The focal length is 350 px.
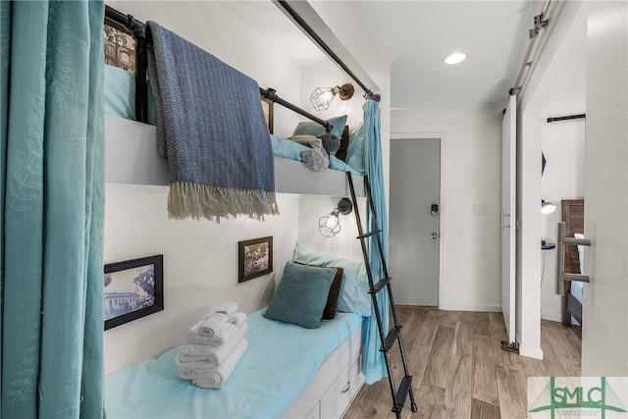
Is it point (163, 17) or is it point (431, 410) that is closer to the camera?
point (163, 17)

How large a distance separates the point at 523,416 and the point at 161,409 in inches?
82.4

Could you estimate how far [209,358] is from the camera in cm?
151

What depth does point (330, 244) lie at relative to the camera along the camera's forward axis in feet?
9.37

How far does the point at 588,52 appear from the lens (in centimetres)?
102

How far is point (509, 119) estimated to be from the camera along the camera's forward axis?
122 inches

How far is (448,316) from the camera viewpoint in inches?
161

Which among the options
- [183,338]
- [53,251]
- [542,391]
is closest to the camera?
[53,251]

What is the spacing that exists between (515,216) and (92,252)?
3.42 m

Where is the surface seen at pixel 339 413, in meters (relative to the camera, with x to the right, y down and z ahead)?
(0.15, 1.23, 2.09)

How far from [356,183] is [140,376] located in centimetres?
164

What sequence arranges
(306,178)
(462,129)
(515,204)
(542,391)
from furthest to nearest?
1. (462,129)
2. (515,204)
3. (542,391)
4. (306,178)

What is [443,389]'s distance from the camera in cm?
245

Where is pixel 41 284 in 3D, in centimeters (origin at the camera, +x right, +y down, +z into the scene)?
(-40, 11, 51)

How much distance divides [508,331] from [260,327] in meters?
2.38

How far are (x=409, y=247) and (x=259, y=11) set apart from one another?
3.18 metres

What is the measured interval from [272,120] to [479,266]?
126 inches

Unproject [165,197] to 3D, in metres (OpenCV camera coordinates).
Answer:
(-0.81, -0.06, 1.89)

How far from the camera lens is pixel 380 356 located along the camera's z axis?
245 cm

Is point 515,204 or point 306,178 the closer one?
point 306,178

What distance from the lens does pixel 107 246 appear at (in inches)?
62.3

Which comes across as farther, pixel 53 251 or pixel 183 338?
pixel 183 338

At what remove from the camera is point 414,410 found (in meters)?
2.16
